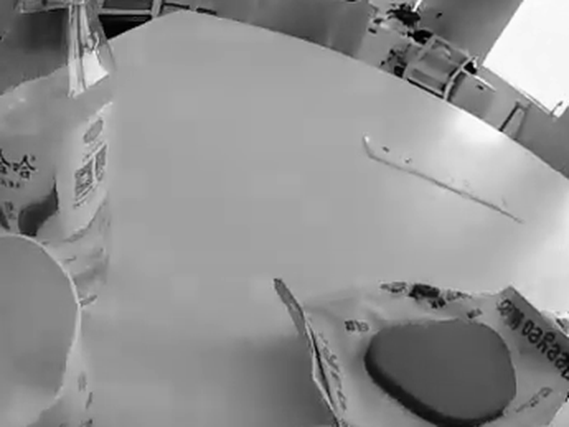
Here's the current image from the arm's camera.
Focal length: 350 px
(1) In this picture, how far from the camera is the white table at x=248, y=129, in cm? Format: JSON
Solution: {"value_cm": 36.8}
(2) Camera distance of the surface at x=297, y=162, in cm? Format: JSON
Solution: {"value_cm": 34.6}
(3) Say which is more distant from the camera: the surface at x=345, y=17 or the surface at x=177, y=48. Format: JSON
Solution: {"value": "surface at x=345, y=17"}
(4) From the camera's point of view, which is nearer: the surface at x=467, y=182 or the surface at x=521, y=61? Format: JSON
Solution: {"value": "surface at x=467, y=182"}
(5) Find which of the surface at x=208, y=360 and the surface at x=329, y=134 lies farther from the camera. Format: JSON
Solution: {"value": "surface at x=329, y=134"}
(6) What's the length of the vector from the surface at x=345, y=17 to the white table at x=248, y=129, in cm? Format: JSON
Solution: {"value_cm": 74.9}
